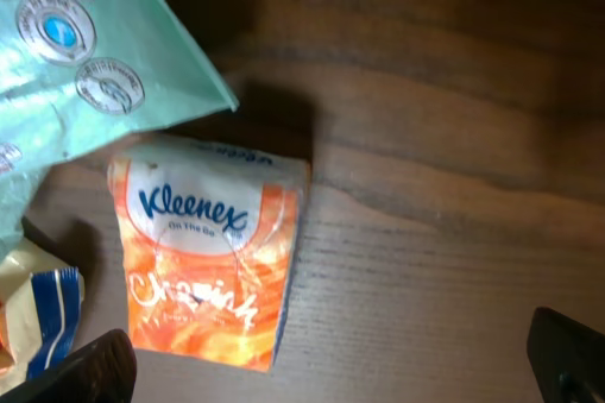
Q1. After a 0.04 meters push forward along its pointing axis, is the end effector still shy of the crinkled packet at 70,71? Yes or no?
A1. No

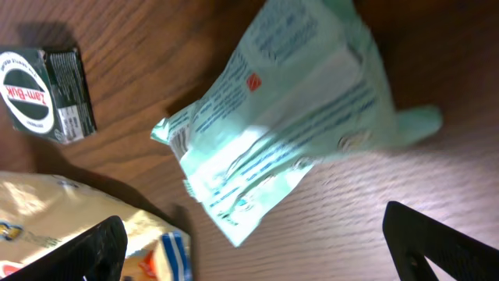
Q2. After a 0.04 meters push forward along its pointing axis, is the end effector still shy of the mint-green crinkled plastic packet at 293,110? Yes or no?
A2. No

